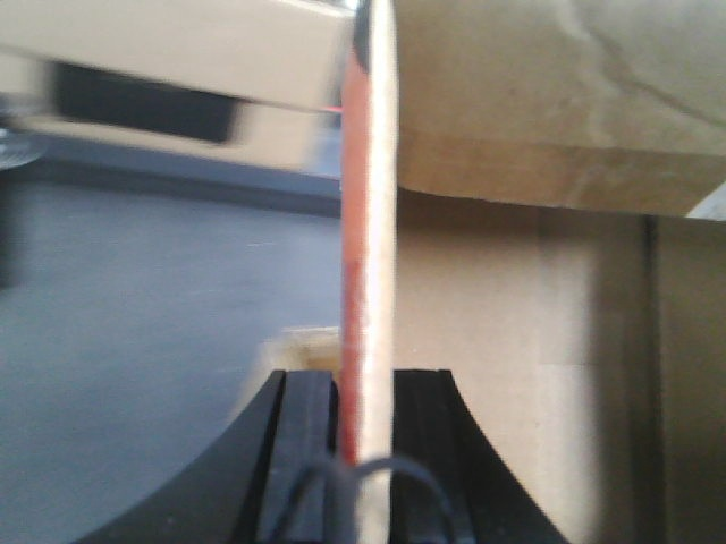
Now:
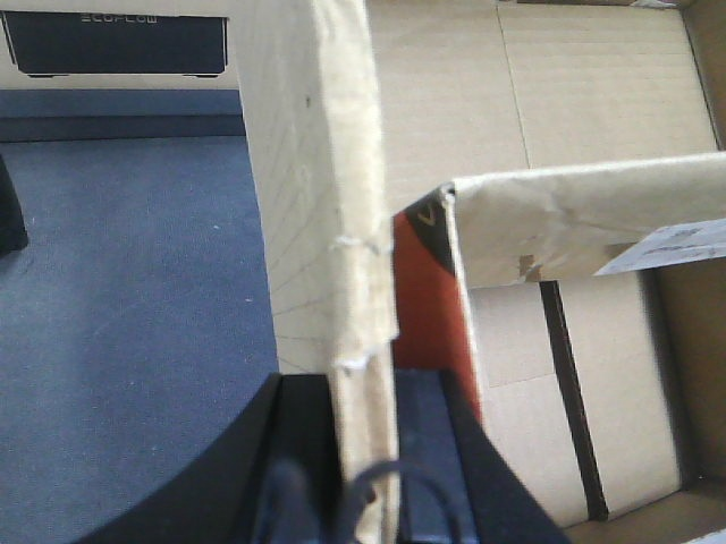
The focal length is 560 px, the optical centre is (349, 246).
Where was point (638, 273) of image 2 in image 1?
[644, 364]
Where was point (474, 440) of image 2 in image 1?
on the gripper
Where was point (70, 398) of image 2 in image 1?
[46, 429]
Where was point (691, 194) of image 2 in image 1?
out of view
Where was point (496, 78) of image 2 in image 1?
hidden
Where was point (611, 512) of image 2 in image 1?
out of view
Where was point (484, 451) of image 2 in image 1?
on the gripper
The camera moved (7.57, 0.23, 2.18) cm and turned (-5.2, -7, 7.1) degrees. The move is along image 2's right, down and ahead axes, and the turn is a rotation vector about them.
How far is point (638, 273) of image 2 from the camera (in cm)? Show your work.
Same point in image 1: (644, 364)
Lens distortion: small
Without the rotation = (644, 364) rotated by (5.2, 7, -7.1) degrees = (744, 275)
Parallax in x = 744 - 638 = 106 px
Pixels from centre = 744 - 349 = 395 px
Depth = (focal length × move right - pixels from centre × move ahead) / parallax = (560 × 7.57 - 395 × 2.18) / 106 = (4239.2 - 861.1) / 106 = 3378.1 / 106 = 31.9 cm
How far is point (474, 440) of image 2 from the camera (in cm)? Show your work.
Same point in image 1: it moves with the camera, so can't triangulate
Depth ≈ 8.1 cm
